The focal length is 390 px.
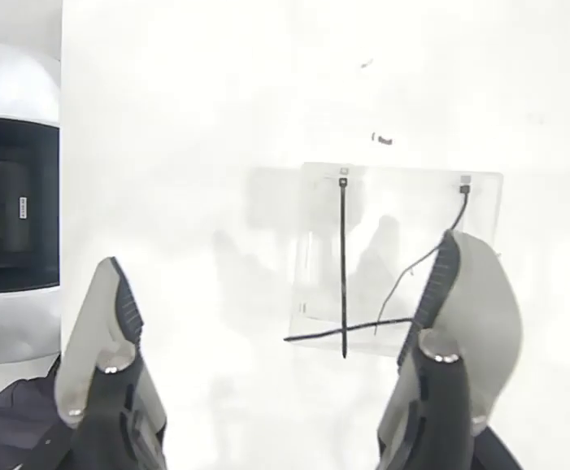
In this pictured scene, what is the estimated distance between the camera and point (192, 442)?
0.815 ft

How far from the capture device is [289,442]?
24.0 centimetres

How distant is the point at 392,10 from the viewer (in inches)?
8.72

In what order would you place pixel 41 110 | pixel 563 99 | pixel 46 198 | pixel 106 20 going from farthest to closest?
pixel 46 198, pixel 41 110, pixel 106 20, pixel 563 99

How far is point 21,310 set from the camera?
2.124ft

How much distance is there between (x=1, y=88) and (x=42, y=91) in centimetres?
6.5

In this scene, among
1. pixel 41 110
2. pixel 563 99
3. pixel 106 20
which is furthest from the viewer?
pixel 41 110

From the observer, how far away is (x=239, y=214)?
0.24 m

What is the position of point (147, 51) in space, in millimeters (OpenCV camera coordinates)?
(-84, -116, 242)

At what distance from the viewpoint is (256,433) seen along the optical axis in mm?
242

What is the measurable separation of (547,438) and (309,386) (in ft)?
0.44

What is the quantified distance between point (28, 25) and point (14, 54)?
0.56 m

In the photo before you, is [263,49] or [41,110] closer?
[263,49]

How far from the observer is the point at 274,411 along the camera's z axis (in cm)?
24.0

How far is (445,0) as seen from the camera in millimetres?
217

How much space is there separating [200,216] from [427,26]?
0.17 meters

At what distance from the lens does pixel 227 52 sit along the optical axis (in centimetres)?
23.6

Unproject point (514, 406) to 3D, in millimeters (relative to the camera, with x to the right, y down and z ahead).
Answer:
(131, 97, 219)

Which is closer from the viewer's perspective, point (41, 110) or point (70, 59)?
point (70, 59)

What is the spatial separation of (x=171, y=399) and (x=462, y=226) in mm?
208

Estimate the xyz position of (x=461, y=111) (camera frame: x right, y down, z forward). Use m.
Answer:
(0.097, -0.067, 0.218)

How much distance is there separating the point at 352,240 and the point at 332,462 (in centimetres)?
13.9

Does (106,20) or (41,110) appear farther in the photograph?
(41,110)
